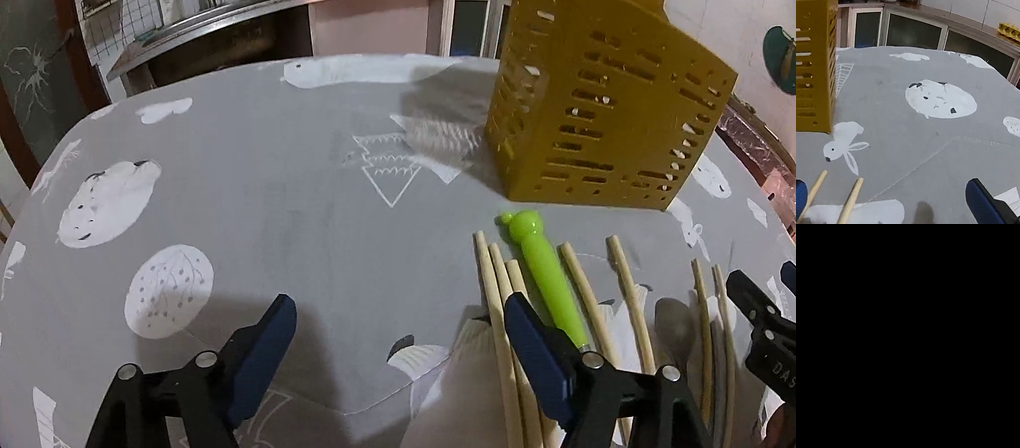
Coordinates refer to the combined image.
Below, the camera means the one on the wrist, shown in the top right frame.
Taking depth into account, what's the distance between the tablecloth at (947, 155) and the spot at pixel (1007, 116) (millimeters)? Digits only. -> 153
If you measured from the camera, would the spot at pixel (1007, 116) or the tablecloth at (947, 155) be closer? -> tablecloth at (947, 155)
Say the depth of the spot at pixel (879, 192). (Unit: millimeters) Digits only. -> 142
